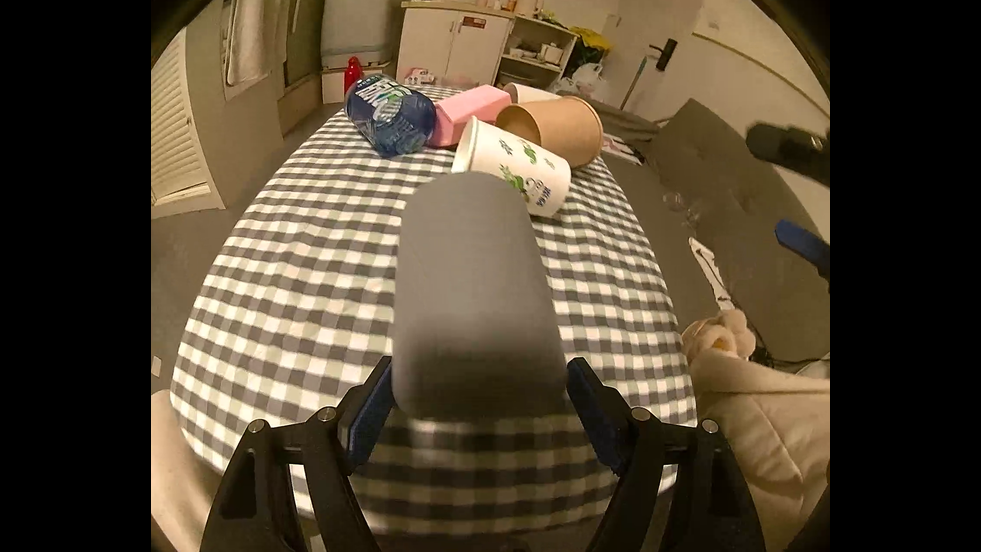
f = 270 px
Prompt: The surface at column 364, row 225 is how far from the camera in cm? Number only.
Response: 17.6

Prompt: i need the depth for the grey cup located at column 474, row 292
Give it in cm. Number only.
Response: 9.2

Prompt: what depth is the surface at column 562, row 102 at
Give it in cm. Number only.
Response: 23.0

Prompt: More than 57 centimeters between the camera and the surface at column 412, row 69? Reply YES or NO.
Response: YES

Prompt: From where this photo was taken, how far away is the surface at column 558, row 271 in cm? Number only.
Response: 19.3

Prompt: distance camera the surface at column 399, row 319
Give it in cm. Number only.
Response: 9.5

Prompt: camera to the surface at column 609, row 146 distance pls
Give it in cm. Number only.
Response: 95.1

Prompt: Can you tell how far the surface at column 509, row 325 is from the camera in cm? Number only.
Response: 8.9

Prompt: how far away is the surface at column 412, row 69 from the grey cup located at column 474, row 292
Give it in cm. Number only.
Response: 201.6

